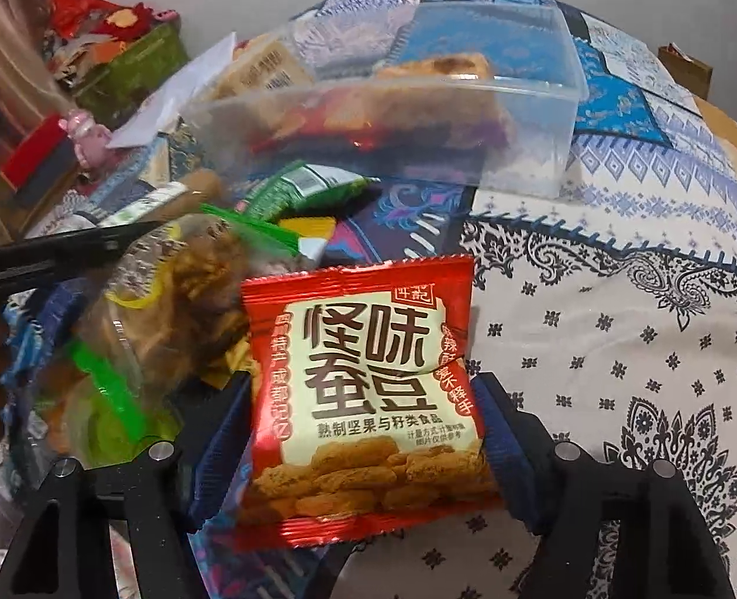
Which one is more distant from the lens: the spot at pixel column 352, row 23 or the spot at pixel column 381, row 341?

the spot at pixel column 352, row 23

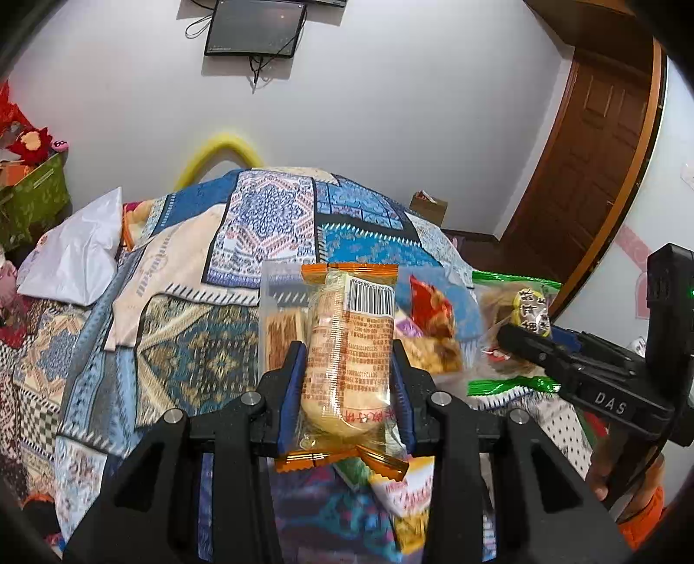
Which one is more distant from the lens: the spot at pixel column 440, row 246 or the spot at pixel column 293, row 195?

the spot at pixel column 440, row 246

